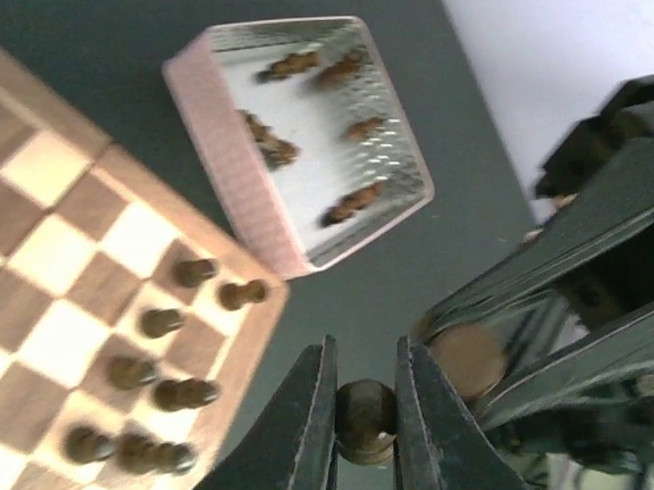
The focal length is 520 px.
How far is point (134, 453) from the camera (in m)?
0.240
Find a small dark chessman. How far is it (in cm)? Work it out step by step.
Position in the image: (366, 419)
Edge pixels: (366, 379), (366, 465)
Span in pixels = 465 - 379 = 86 px
Physical span ≈ 1.5 cm
Depth = focal length · physical span / span in pixels = 520 · 1.5 / 86 = 9.1 cm
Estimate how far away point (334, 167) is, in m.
0.446
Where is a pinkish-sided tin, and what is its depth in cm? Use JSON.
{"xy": [236, 129], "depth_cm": 32.3}
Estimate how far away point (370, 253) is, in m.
0.451
